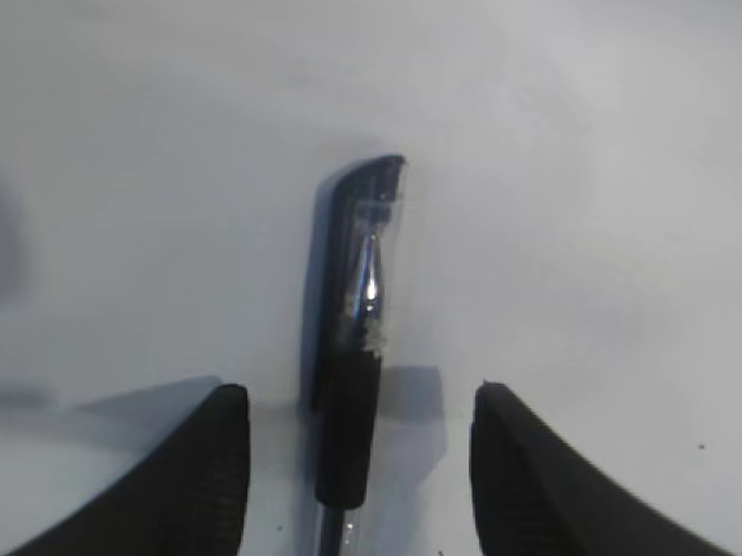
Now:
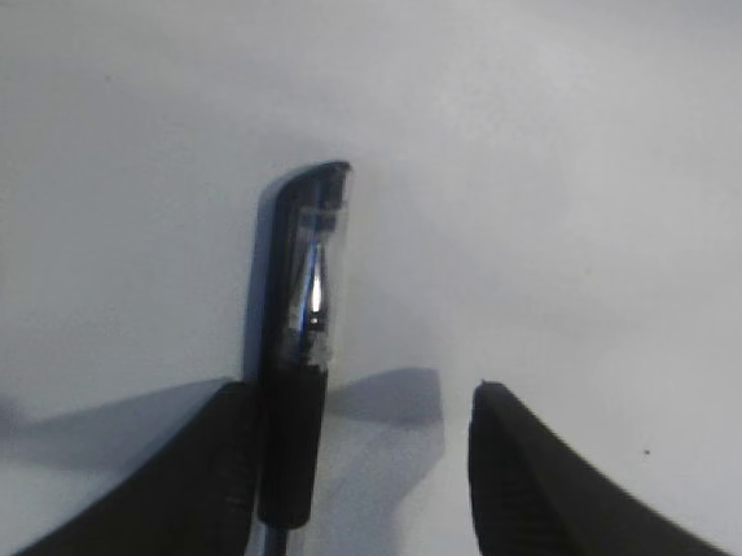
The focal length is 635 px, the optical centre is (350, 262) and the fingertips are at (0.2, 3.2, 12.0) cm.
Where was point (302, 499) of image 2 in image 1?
[358, 480]
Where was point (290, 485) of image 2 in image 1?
[346, 466]
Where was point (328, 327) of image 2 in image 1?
[382, 314]
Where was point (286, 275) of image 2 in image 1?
[343, 265]
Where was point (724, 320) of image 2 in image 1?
out of view
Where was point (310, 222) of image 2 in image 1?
[365, 214]
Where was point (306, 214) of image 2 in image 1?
[362, 207]
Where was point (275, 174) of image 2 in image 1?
[332, 169]
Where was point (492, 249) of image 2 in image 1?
[534, 247]
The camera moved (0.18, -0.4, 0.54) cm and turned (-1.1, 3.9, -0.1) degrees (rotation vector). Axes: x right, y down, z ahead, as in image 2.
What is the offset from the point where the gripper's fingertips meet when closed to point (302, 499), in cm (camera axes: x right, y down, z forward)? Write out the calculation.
Same point in image 1: (358, 480)
Lens distortion: small
With the camera's turn undone = (358, 480) rotated by (1.1, -3.9, 0.1) degrees = (314, 467)
Disparity in y = 467 − 499 = -32 px
Pixels from centre = 467 − 262 = 205 px
Depth = (focal length × move down − pixels from centre × move ahead) / disparity = (635 × (-0.4) − 205 × 0.54) / (-32) = (-254 − 110.7) / (-32) = -364.7 / (-32) = 11.4 cm
Right of the camera = (x − centre x) × depth / focal length = (302 − 350) × 11.4 / 635 = -0.9 cm
Down from the camera = (y − centre y) × depth / focal length = (499 − 262) × 11.4 / 635 = 4.3 cm
From the fingertips = (right, down, depth) − fingertips = (-0.9, 4.3, 11.4) − (0.2, 3.2, 12.0) = (-1.1, 1.1, -0.6) cm
Between the fingers? yes
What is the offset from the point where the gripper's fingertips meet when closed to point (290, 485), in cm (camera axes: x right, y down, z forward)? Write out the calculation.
Same point in image 1: (346, 466)
Lens distortion: small
With the camera's turn undone = (346, 466) rotated by (1.1, -3.9, 0.1) degrees = (302, 453)
Disparity in y = 453 − 485 = -32 px
Pixels from centre = 453 − 262 = 191 px
Depth = (focal length × move down − pixels from centre × move ahead) / disparity = (635 × (-0.4) − 191 × 0.54) / (-32) = (-254 − 103.14) / (-32) = -357.14 / (-32) = 11.2 cm
Right of the camera = (x − centre x) × depth / focal length = (290 − 350) × 11.2 / 635 = -1.1 cm
Down from the camera = (y − centre y) × depth / focal length = (485 − 262) × 11.2 / 635 = 3.9 cm
From the fingertips = (right, down, depth) − fingertips = (-1.1, 3.9, 11.2) − (0.2, 3.2, 12.0) = (-1.3, 0.7, -0.8) cm
Between the fingers? yes
